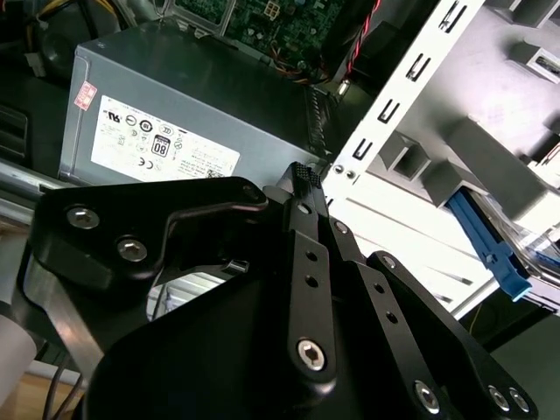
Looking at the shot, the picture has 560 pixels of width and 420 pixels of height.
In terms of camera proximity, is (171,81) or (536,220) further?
(536,220)

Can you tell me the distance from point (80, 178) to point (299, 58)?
196 mm

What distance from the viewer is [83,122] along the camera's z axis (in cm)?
18.6

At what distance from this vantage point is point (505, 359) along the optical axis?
178.4 cm

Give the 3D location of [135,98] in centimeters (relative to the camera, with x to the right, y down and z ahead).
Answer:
(-7.4, -5.7, 17.8)

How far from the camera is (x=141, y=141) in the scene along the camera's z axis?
0.191 m

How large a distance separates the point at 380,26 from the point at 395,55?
0.047 ft

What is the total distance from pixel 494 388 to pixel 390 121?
0.119m

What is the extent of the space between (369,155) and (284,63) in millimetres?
160

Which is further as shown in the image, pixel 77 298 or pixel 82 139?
pixel 82 139

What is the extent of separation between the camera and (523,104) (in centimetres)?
32.2

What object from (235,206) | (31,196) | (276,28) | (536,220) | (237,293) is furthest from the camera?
(276,28)

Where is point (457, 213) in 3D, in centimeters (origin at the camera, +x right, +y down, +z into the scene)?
(16.7, 0.5, 32.3)

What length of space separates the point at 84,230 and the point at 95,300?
0.57 inches

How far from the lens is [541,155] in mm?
342

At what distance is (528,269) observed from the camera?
24.6 centimetres

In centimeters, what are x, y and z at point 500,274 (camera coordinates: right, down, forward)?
(16.4, 4.9, 25.5)

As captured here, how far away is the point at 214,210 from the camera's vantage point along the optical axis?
99 mm

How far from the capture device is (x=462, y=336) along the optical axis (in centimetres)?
9.3

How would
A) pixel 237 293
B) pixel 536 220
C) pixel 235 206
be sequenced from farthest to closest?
pixel 536 220 → pixel 235 206 → pixel 237 293

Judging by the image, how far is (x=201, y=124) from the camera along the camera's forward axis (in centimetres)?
18.5

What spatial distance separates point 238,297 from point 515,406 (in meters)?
0.067

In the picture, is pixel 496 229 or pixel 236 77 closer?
pixel 236 77
